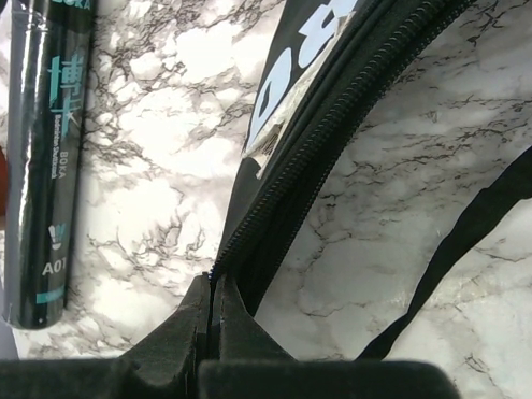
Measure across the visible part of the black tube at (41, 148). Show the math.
Real size ≈ 6.6 cm
Opposite edges: (8, 145), (78, 152)
Size in the image = √((78 − 8)² + (152 − 145)²) = 70 px
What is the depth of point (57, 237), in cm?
45.3
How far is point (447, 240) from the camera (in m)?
0.251
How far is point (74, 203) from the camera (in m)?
0.473
